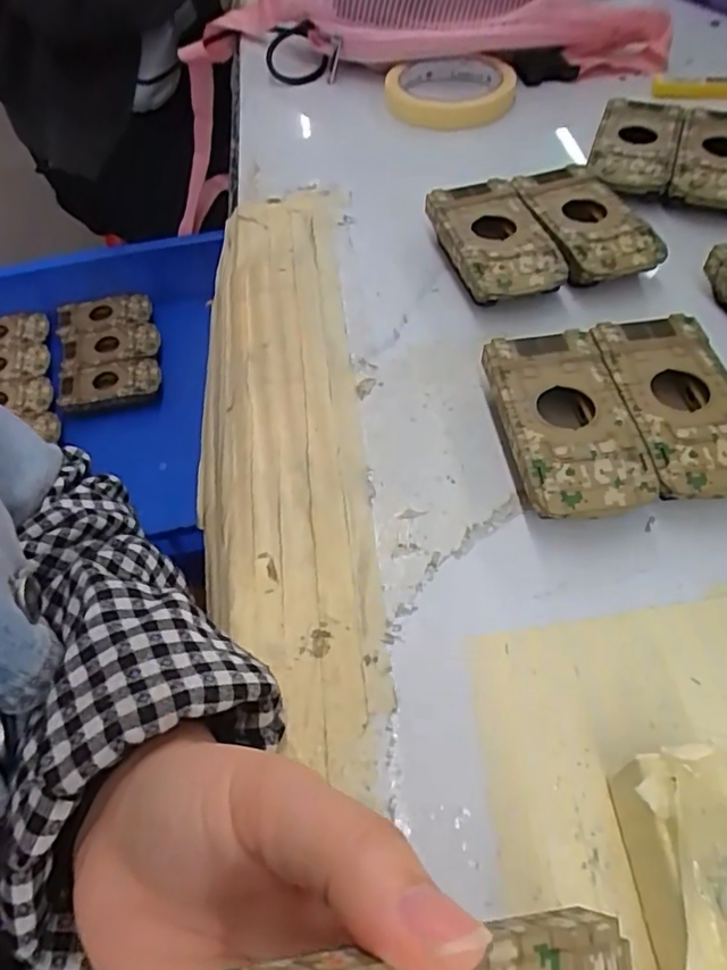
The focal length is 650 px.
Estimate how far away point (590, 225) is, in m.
0.356
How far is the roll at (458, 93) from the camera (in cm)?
50.0
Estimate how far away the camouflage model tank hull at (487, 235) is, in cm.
36.5
